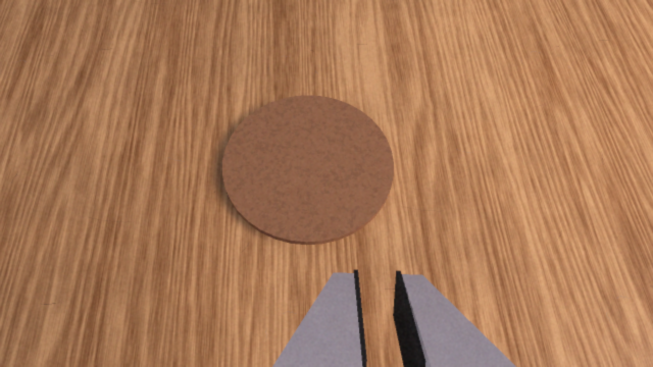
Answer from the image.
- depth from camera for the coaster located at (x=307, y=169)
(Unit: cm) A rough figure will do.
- around 26 cm
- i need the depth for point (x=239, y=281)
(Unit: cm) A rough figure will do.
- around 23 cm
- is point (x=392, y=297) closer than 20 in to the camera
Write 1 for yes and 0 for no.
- 1
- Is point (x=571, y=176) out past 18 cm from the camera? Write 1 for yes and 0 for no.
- 1
